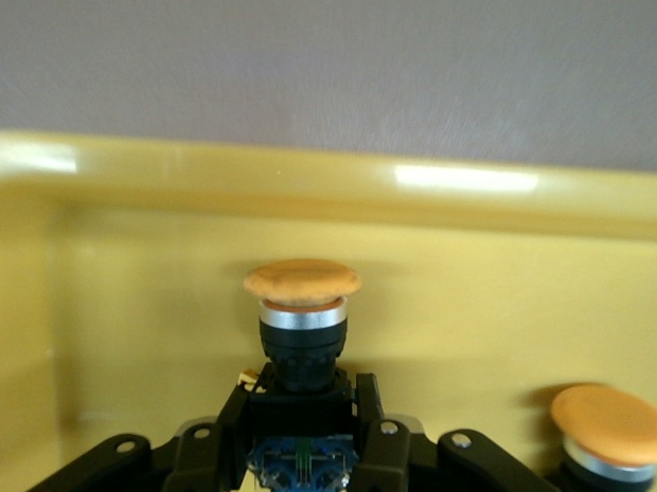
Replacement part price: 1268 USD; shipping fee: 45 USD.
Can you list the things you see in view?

I see a yellow bin, two round orange caps on silver and black bases, black mechanical parts with metal screws, a blue circuit board and a grey surface.

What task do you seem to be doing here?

I seem to be working inside a yellow bin, perhaps to handle an orange-capped part, though the exact task isn't clear.

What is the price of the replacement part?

1268 USD

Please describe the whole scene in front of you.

The view looks into a glossy yellow bin with a plain grey surface beyond its rim. Two black and silver cylinders with rounded orange caps are visible, one near the middle and one at the lower right. Black mechanical parts and a blue circuit board show along the bottom edge.

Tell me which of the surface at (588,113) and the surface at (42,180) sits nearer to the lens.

That's the surface at (42,180).

